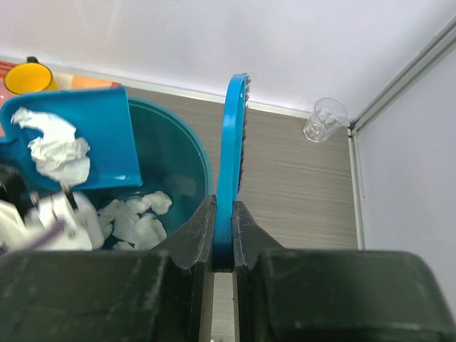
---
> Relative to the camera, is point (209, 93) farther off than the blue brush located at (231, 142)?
Yes
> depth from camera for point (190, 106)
Point (190, 106) sits about 0.704m away.
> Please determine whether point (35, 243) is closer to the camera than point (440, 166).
Yes
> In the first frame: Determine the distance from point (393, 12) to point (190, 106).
approx 0.462m
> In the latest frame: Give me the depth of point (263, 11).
Close to 0.519m.
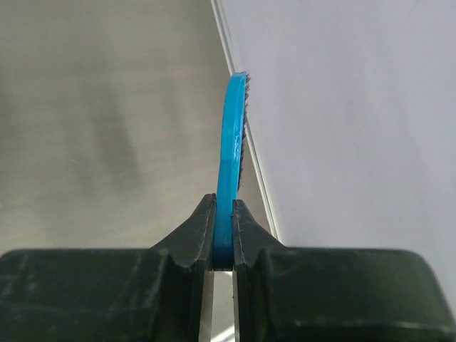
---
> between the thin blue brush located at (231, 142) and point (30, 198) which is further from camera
Point (30, 198) is further.
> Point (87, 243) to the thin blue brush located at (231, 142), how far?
About 0.307m.
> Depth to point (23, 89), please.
Around 0.339m.
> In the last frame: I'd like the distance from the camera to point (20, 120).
About 0.335m.
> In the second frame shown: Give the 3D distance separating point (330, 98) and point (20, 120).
Best guess: 0.404m.
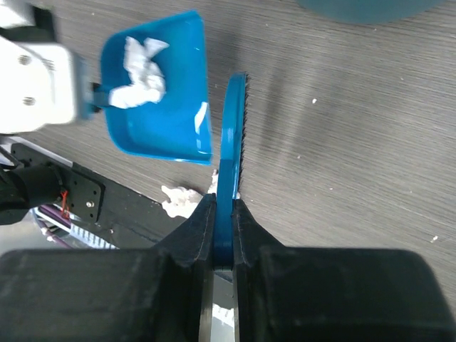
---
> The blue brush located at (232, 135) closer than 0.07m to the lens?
No
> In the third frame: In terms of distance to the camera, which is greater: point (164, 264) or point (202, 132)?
Point (202, 132) is the farther one.
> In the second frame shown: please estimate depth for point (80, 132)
I'd say 0.368m.
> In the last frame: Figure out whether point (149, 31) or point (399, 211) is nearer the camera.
Point (149, 31) is closest.
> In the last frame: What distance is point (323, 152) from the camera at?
About 0.301m from the camera.
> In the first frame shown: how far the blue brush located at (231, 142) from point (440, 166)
Approximately 0.517m.
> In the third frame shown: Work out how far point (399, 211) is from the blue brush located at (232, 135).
Somewhere around 0.229m.
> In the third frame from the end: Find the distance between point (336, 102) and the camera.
0.667m or so.
